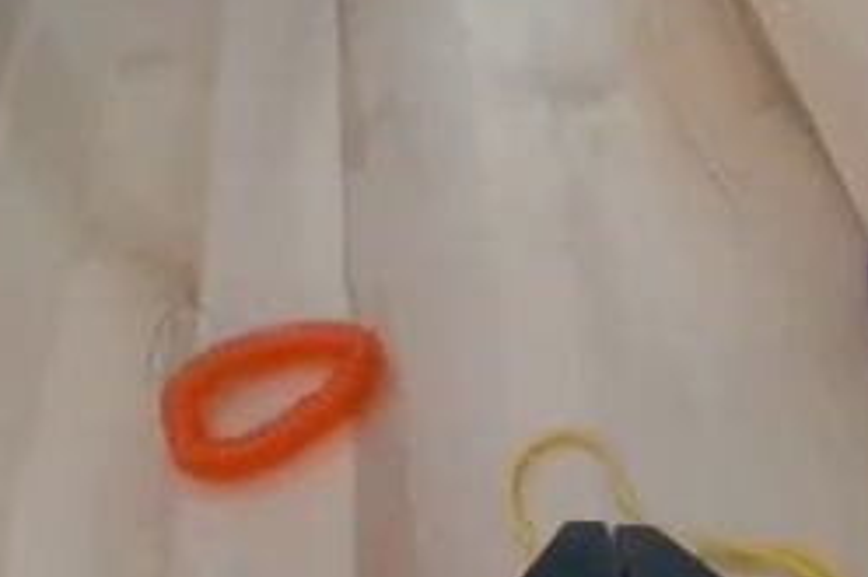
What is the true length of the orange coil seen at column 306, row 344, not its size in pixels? 6.0 cm
